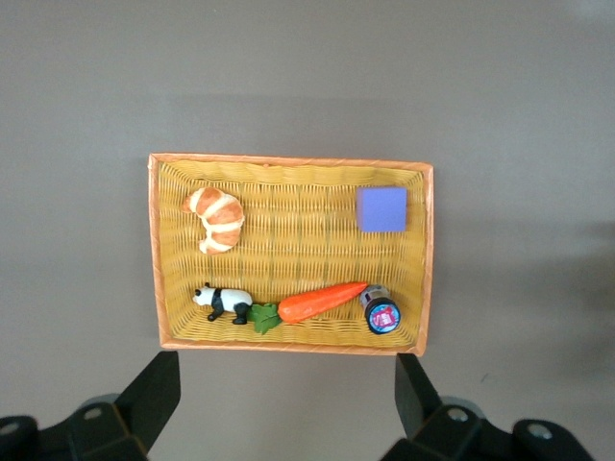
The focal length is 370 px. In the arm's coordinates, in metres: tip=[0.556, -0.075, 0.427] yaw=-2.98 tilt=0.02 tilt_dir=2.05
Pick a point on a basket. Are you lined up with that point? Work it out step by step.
Basket: pixel (302, 244)
Where the gripper would land: (302, 244)
Error right in the picture ≈ 0.000 m
Error up in the picture ≈ 0.001 m
Picture right, in the arm's axes = (cos(yaw), sin(yaw)) = (cos(-2.98), sin(-2.98)) = (-0.987, -0.161)
Picture up, in the arm's axes = (-sin(yaw), cos(yaw)) = (0.161, -0.987)
Move = error right * picture right + error up * picture up = 0.000 * (-0.987, -0.161) + 0.001 * (0.161, -0.987) = (0.000, -0.001) m
Goal = tip + move = (0.556, -0.075) + (0.000, -0.001) = (0.556, -0.076) m
Distance to move = sqrt(0.000^2 + (-0.001)^2) = 0.001 m
Lined up (within 0.02 m)? 0.001 < 0.02, so yes
